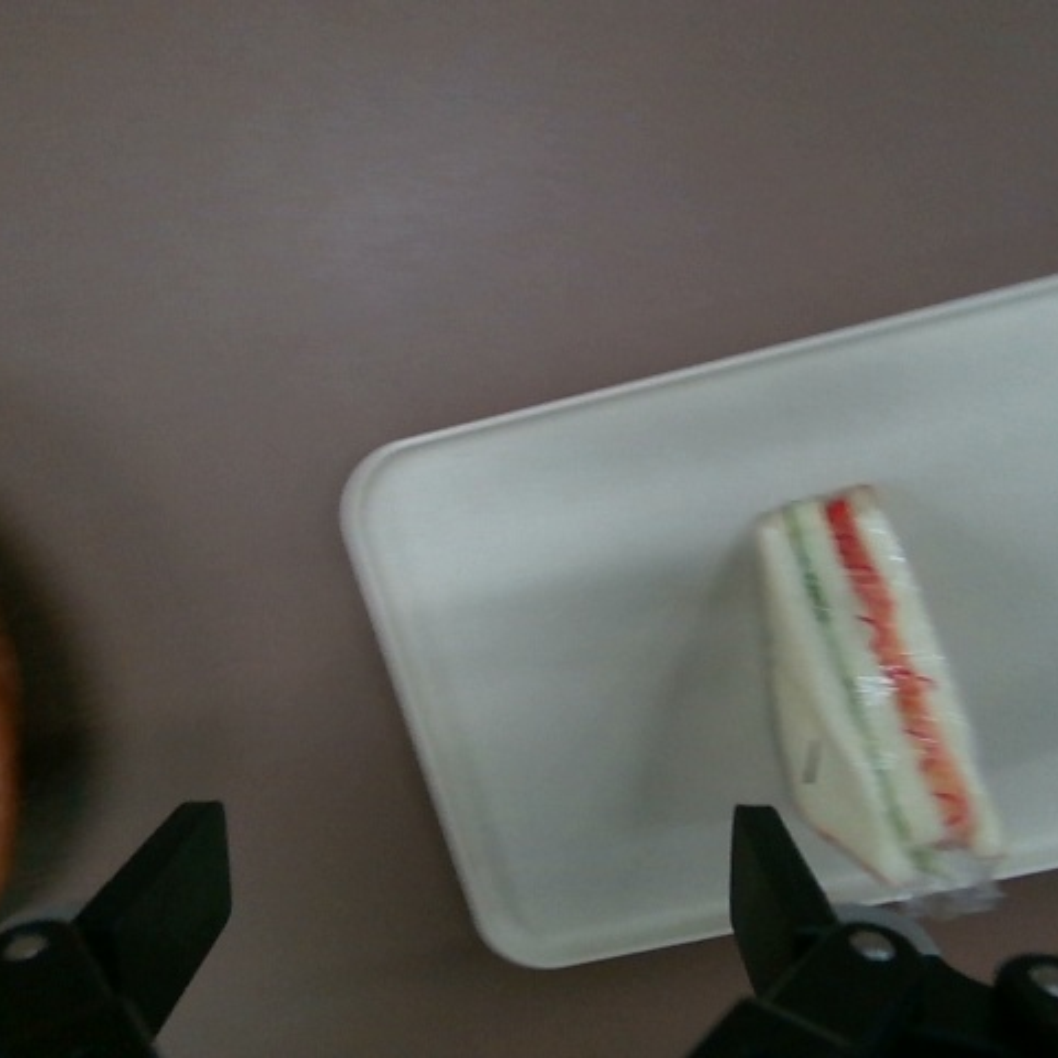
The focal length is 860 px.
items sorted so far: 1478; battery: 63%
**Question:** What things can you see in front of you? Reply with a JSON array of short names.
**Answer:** ["white tray", "wrapped sandwich", "orange object at the left edge", "black gripper fingers"]

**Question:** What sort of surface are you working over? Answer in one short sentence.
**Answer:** It is a plain, brownish-grey flat surface.

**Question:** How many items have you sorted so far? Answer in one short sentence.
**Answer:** I have sorted 1478 items so far.

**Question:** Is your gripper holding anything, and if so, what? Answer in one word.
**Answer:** Nothing

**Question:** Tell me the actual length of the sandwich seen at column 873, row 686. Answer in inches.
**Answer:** 5.9 inches

